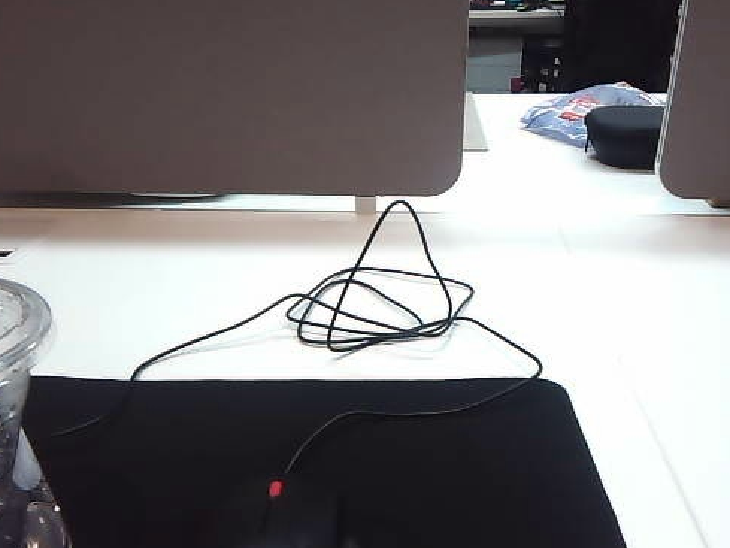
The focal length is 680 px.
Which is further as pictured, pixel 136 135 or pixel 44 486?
pixel 136 135

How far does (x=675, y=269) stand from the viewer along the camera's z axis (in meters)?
0.583

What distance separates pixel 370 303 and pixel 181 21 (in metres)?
0.337

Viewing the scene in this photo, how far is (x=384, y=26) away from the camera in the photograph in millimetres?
645

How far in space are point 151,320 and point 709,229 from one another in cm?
53.6

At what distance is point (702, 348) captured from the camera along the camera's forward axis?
46.1 centimetres

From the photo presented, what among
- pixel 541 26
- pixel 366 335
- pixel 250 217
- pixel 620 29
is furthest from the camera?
pixel 541 26

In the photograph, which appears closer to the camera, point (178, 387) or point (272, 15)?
point (178, 387)

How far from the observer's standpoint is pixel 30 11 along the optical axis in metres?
0.671

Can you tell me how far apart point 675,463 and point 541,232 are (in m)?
0.351

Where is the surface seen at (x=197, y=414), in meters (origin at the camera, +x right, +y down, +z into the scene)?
(-0.098, 0.083, 0.402)

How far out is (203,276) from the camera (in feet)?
1.944

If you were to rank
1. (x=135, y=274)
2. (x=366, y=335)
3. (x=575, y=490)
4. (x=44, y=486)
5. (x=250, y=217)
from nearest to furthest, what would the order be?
(x=44, y=486) → (x=575, y=490) → (x=366, y=335) → (x=135, y=274) → (x=250, y=217)

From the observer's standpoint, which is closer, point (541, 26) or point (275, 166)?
point (275, 166)

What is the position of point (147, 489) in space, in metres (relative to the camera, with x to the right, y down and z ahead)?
(-0.110, 0.108, 0.344)

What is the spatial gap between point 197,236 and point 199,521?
1.315 ft

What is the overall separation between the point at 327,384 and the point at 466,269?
0.701 feet

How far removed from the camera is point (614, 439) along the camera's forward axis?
1.224 ft

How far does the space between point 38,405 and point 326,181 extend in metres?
0.383

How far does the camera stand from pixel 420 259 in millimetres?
621

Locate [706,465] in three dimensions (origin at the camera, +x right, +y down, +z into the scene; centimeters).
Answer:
(18.2, 10.2, 35.2)

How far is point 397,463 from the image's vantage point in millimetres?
355

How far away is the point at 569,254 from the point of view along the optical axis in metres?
0.620
